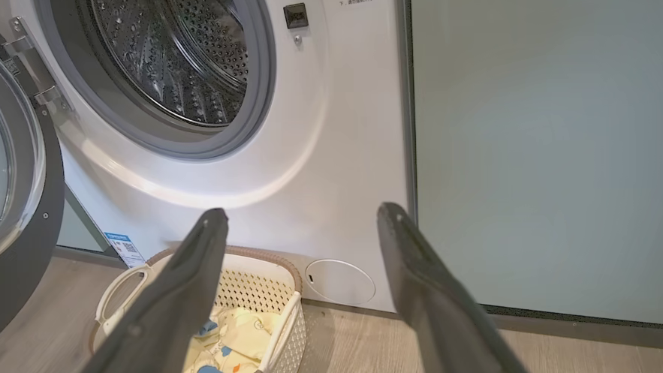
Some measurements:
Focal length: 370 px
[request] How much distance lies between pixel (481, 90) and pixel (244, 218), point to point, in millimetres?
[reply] About 360 millimetres.
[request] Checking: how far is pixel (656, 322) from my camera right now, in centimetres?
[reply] About 46.8 centimetres.
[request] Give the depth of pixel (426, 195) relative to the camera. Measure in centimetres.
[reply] About 42.9 centimetres.
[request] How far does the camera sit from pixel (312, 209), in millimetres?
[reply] About 491 millimetres.
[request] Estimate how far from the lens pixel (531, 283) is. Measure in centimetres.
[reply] About 47.6 centimetres.
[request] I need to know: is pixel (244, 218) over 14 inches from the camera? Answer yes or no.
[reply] Yes.
